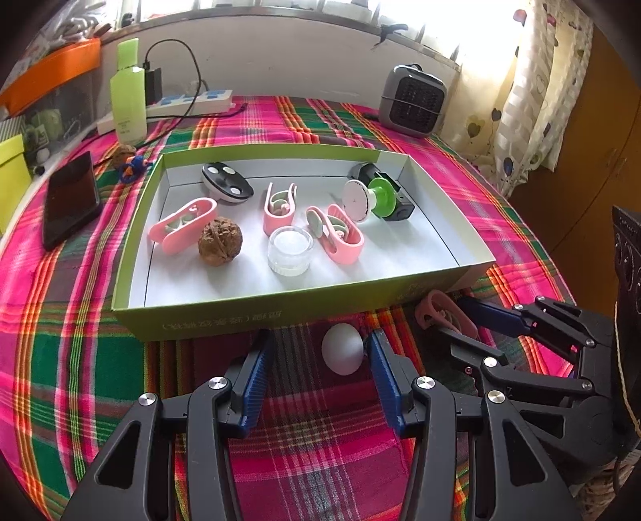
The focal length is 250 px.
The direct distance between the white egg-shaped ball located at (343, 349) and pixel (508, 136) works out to 64.8 cm.
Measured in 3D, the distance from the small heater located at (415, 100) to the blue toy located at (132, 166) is 43.5 cm.
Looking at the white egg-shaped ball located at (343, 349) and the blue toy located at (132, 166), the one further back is the blue toy.
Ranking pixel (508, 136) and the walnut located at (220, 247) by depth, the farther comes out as pixel (508, 136).
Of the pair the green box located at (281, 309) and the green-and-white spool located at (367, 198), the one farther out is the green-and-white spool.
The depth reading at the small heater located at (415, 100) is 33.5 cm.
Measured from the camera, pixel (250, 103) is 36.1 cm away.
